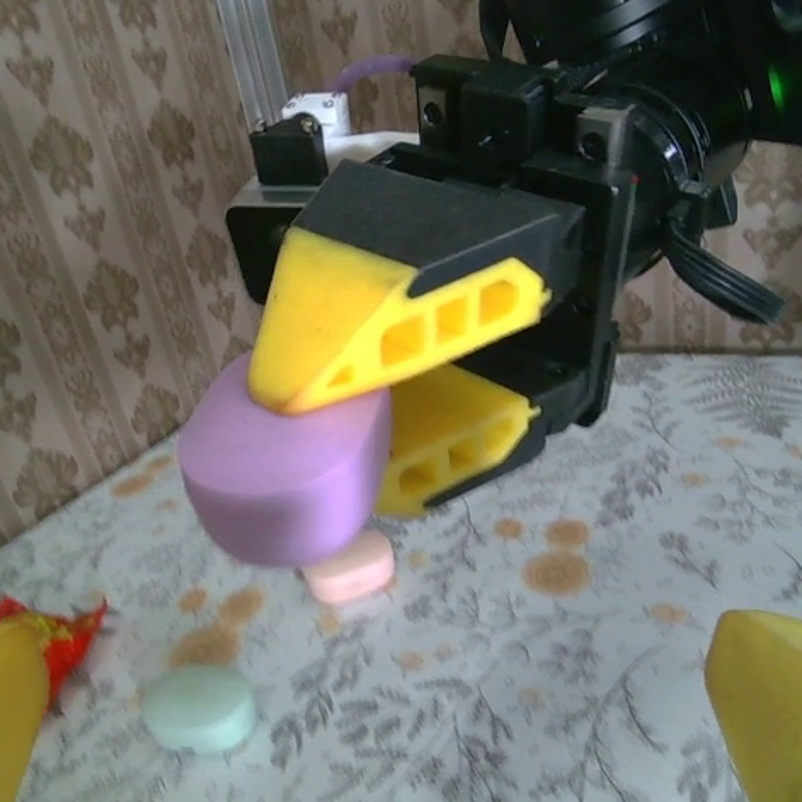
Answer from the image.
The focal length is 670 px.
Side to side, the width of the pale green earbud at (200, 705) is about 6 cm.
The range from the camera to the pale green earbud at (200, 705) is 33 cm.
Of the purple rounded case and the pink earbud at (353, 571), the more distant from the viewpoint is the pink earbud.
